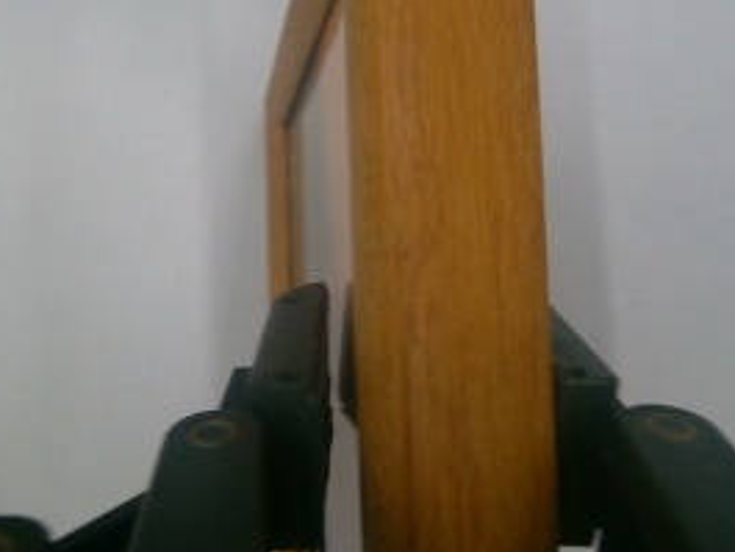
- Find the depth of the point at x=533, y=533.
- From the viewpoint of this photo, the point at x=533, y=533 is 2.6 inches away.
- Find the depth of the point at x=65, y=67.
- From the viewpoint of this photo, the point at x=65, y=67 is 7.8 inches away.
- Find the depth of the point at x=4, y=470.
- From the viewpoint of this photo, the point at x=4, y=470 is 7.6 inches away.
